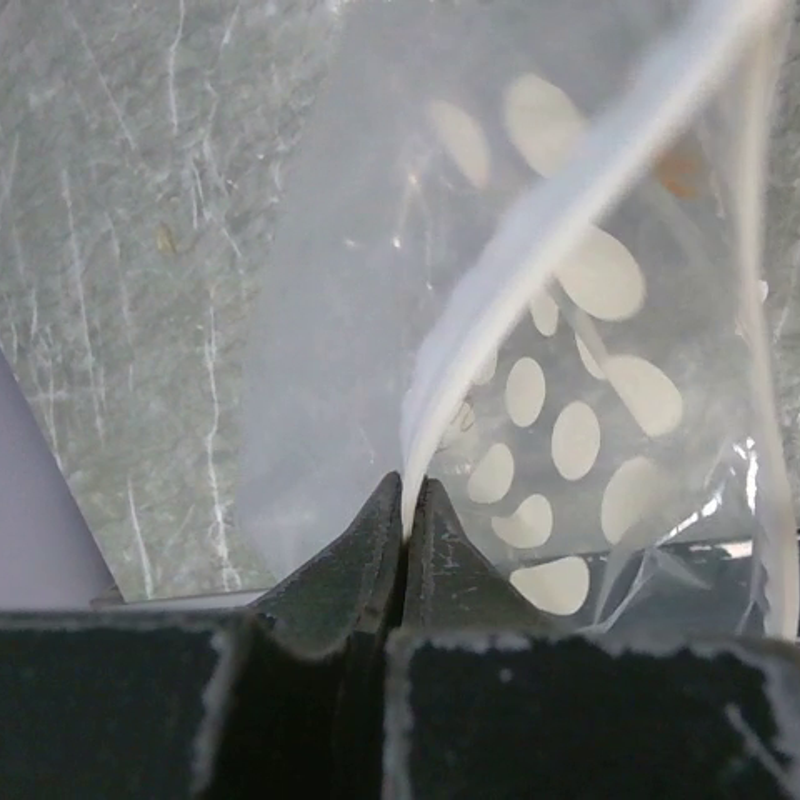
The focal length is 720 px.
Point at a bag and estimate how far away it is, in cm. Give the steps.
Pixel: (470, 290)
Edge pixels: (257, 318), (760, 318)
Apparent size = 760 - 257 = 503 px
Actual size ≈ 28.6 cm
Distance = focal length · actual size / apparent size = 720 · 28.6 / 503 = 40.9 cm
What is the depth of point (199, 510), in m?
0.521
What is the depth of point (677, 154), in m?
0.334
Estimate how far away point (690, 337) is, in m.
0.361
